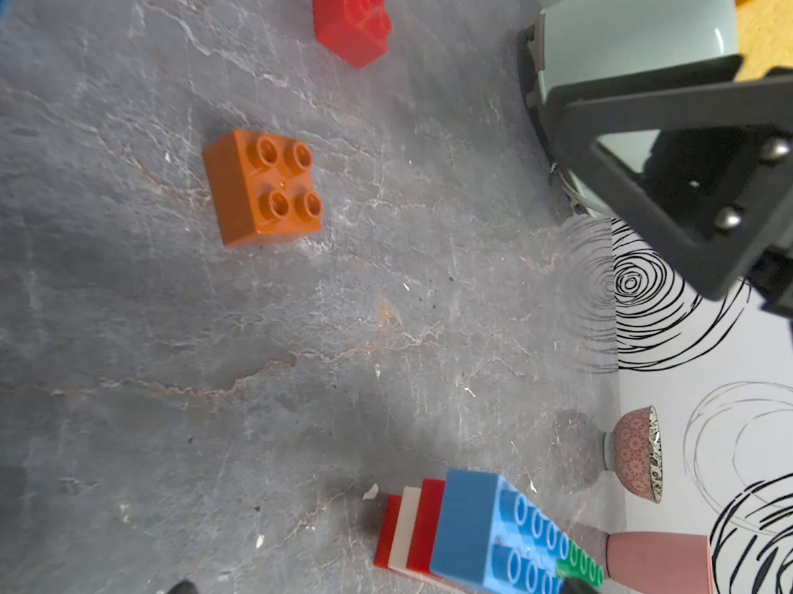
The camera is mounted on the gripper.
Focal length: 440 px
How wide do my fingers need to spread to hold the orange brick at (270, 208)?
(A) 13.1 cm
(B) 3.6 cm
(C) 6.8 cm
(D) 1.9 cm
B
